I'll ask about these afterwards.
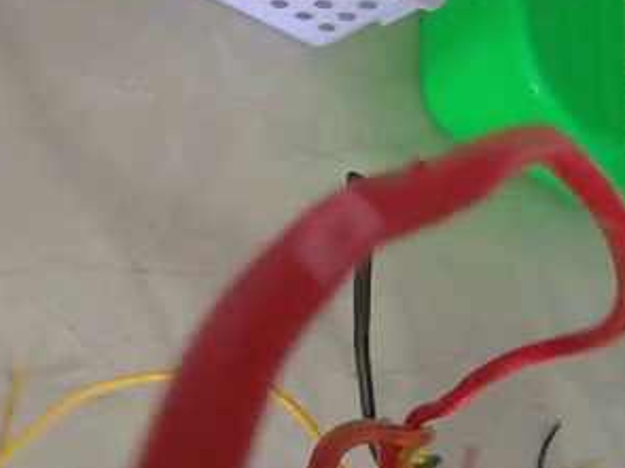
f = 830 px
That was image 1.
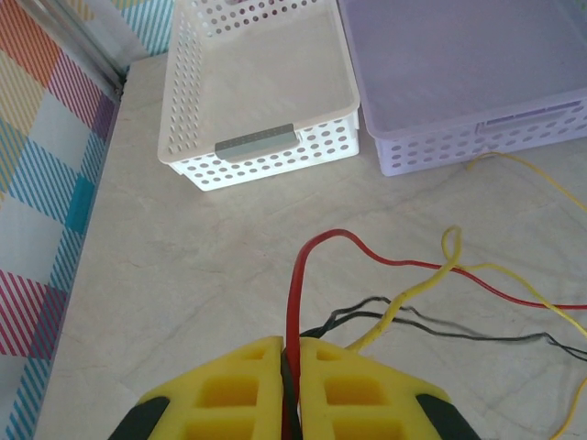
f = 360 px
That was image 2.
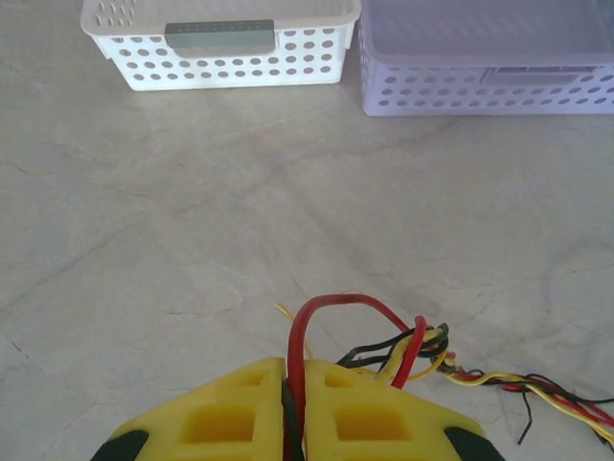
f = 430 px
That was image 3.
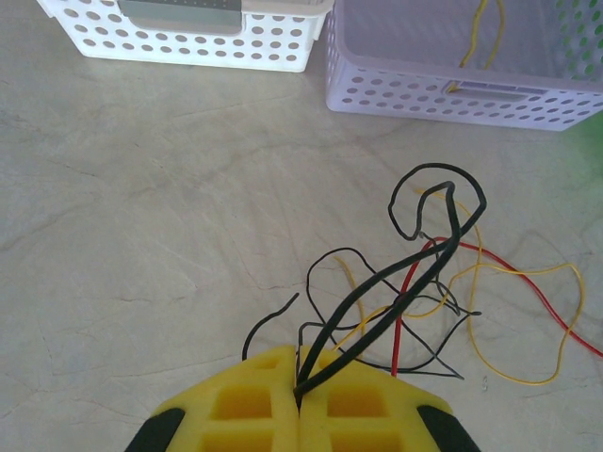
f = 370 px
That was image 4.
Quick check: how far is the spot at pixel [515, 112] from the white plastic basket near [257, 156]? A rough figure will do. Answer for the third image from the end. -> 23 cm
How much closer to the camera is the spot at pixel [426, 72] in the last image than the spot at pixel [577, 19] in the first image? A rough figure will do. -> 35 cm
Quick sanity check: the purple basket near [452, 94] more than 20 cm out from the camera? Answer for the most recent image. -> Yes
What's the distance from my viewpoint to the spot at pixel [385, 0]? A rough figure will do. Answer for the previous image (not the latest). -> 42 cm
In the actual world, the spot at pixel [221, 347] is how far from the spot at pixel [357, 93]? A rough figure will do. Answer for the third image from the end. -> 27 cm
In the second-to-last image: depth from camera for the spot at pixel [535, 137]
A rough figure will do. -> 37 cm
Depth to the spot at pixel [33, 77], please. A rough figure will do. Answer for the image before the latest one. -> 39 cm
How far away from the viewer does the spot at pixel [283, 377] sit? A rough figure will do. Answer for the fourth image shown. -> 7 cm
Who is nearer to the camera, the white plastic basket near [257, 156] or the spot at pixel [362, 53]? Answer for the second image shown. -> The white plastic basket near [257, 156]
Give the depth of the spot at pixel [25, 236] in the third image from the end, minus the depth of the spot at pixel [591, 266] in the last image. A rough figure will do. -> 11 cm
